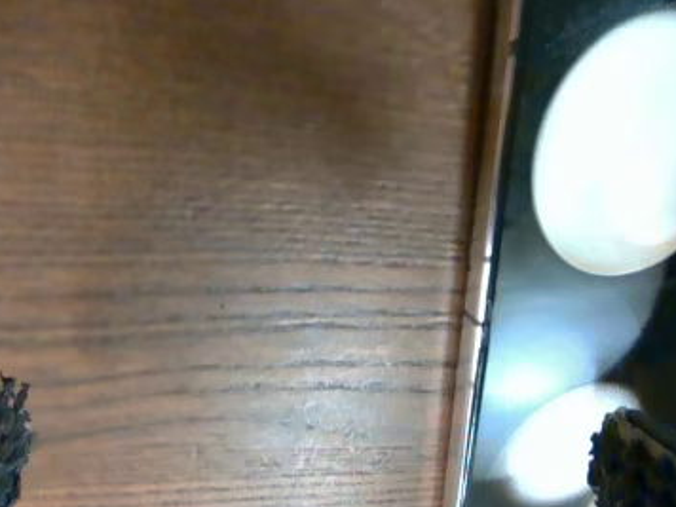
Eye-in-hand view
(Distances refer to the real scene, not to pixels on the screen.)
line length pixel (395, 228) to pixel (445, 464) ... 6.5 cm.
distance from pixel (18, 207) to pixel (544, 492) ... 13.8 cm.
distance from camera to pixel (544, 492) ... 15.9 cm.
